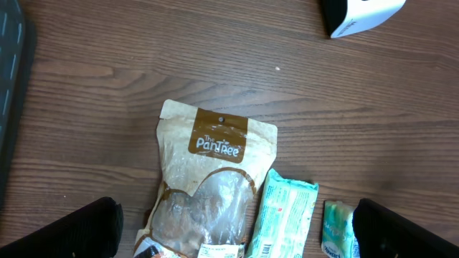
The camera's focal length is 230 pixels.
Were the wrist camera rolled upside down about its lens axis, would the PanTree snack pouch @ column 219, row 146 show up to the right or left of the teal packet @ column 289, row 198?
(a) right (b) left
a
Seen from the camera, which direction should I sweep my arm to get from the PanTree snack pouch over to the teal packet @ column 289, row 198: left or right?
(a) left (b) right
b
